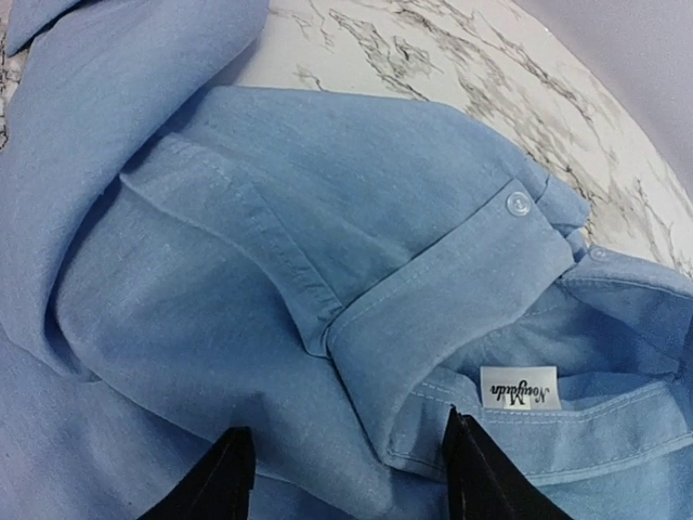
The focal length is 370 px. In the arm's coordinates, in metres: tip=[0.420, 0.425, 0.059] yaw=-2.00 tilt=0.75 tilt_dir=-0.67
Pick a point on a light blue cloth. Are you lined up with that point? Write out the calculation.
Light blue cloth: pixel (301, 268)
Where the gripper would land, going straight down: (331, 436)
Offset right in the image ~ -0.008 m
Offset up in the image ~ 0.057 m
Image right, in the arm's axes = (cos(yaw), sin(yaw)) = (cos(-2.00), sin(-2.00)) = (-0.416, -0.909)
Image up, in the arm's axes = (-sin(yaw), cos(yaw)) = (0.909, -0.416)
Move = offset right * image right + offset up * image up = -0.008 * (-0.416, -0.909) + 0.057 * (0.909, -0.416) = (0.055, -0.016) m
New position = tip + move = (0.420, 0.425) + (0.055, -0.016) = (0.475, 0.409) m
Distance to move = sqrt(0.055**2 + (-0.016)**2) = 0.057 m
Lined up (within 0.02 m)? 0.057 >= 0.02, so no
